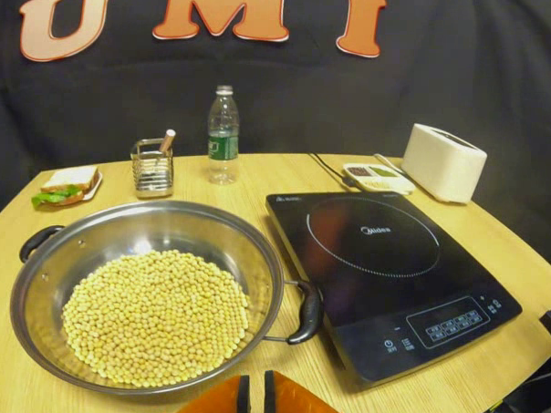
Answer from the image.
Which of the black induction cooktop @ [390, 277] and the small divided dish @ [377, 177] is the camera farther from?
small divided dish
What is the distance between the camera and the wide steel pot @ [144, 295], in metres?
0.292
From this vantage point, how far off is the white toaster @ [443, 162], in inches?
23.9
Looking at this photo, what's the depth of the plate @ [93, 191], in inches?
20.7
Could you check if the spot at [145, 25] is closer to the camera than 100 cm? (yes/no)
Yes
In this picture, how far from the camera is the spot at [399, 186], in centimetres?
65.3
